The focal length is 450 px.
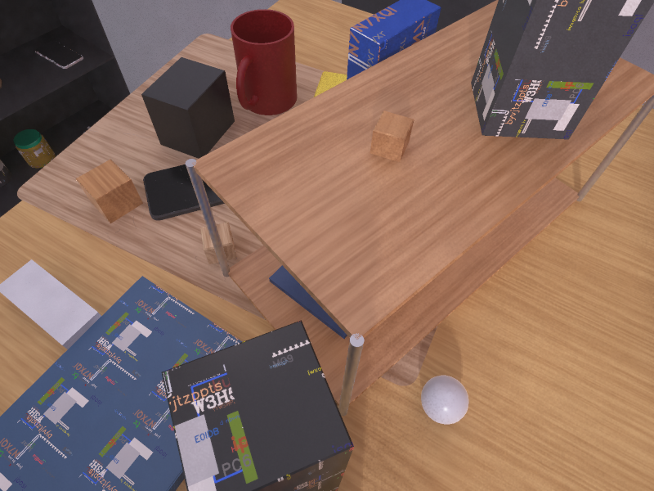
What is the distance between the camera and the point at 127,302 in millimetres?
434

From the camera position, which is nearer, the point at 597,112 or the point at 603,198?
the point at 597,112

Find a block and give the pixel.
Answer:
[226, 241]

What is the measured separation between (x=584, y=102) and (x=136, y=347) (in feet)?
1.377

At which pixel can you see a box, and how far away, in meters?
[190,107], 0.501 meters

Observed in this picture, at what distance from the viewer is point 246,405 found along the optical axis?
19.9cm

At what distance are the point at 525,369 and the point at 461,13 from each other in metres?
1.353

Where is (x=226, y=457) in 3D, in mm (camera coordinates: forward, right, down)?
(187, -42, 88)

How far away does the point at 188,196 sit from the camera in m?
0.520

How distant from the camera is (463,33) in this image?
44.0 centimetres

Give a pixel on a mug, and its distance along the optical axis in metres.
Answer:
(265,61), 0.545 metres

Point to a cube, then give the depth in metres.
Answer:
(391, 136), 0.324 metres

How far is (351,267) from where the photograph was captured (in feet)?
0.948

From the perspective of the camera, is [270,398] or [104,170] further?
[104,170]

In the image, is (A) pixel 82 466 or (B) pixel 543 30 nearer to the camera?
(B) pixel 543 30

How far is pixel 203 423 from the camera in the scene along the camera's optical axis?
0.194 metres

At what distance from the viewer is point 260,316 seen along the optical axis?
0.447 metres

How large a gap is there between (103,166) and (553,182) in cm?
52.5

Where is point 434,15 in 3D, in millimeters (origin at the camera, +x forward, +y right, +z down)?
(445, 106, -227)

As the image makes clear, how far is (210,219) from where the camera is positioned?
1.279 ft

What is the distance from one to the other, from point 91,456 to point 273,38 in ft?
1.696
